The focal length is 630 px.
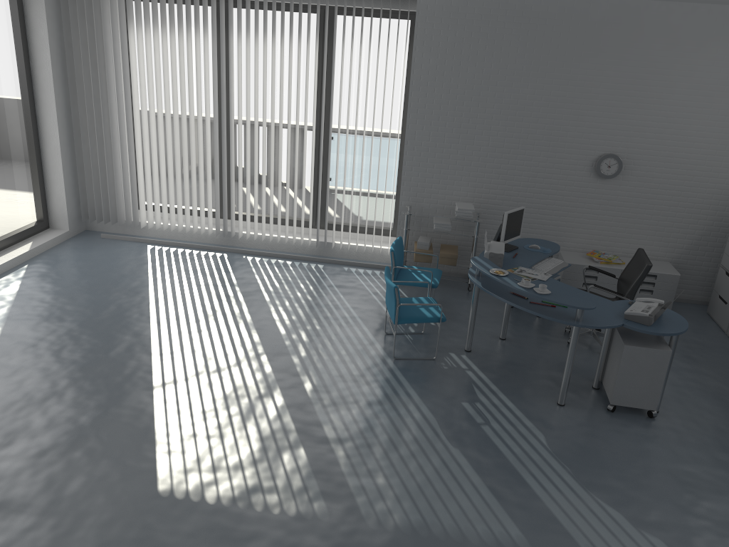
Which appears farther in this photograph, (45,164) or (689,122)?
(45,164)

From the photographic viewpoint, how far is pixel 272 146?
7570mm

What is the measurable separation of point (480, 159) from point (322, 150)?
1874 millimetres

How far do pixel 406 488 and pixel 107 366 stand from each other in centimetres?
274

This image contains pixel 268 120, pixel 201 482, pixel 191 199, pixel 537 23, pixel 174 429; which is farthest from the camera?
pixel 191 199

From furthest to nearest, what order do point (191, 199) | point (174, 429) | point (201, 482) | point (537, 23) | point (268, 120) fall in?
point (191, 199) > point (268, 120) > point (537, 23) > point (174, 429) > point (201, 482)

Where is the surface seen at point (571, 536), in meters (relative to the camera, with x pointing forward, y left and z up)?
(3.77, -1.24, -1.57)

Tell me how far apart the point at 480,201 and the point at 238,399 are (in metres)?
3.84

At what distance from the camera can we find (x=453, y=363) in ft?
18.6

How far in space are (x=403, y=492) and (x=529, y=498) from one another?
81cm

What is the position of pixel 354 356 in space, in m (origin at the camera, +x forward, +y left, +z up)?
(5.67, 0.09, -0.74)

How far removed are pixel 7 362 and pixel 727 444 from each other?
18.8 feet

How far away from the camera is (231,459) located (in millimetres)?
4232

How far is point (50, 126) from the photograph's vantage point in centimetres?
759

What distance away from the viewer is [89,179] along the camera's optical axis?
318 inches

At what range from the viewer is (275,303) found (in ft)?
21.7

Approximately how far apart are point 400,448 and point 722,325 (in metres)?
4.29

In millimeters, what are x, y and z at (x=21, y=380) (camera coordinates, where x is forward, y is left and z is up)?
(4948, 2692, -840)

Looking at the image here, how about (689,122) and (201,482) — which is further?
(689,122)

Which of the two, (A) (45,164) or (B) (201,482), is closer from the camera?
(B) (201,482)

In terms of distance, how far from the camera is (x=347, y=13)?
7318 millimetres

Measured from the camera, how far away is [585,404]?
5.17 m

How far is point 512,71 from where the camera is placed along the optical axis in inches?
268
